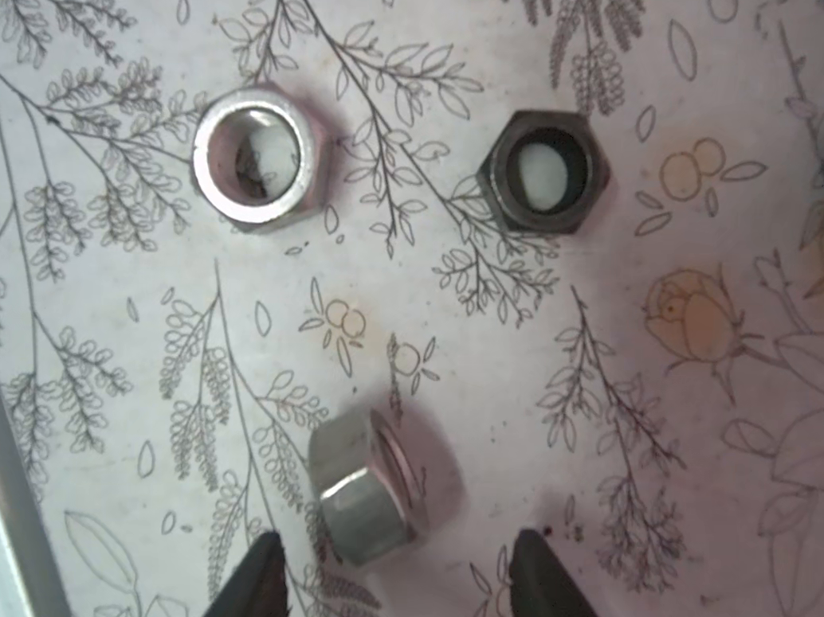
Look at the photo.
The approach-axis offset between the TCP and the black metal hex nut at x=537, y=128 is 3.4 cm.
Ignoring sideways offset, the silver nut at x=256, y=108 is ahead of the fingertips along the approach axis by 3.8 cm.
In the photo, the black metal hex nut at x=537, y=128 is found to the right of the gripper.
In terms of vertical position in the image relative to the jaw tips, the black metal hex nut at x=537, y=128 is further up.
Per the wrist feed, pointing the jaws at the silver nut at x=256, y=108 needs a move up.
